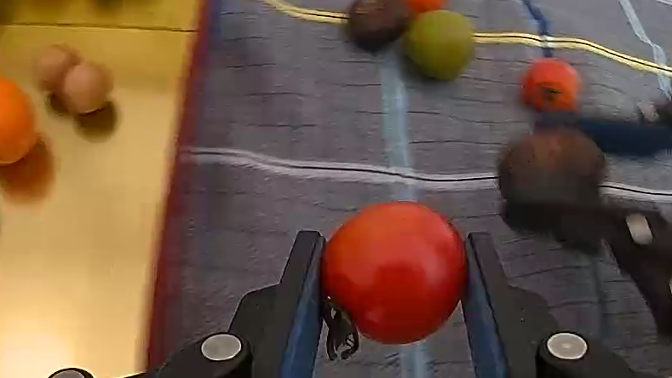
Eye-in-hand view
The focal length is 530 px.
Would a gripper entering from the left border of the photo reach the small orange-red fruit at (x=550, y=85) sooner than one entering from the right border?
no
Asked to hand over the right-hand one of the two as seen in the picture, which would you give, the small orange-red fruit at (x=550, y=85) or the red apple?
the small orange-red fruit
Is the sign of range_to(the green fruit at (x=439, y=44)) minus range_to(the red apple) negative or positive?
positive
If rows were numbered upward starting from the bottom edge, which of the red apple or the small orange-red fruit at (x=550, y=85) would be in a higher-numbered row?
the small orange-red fruit
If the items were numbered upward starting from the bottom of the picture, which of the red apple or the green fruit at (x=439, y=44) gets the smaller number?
the red apple
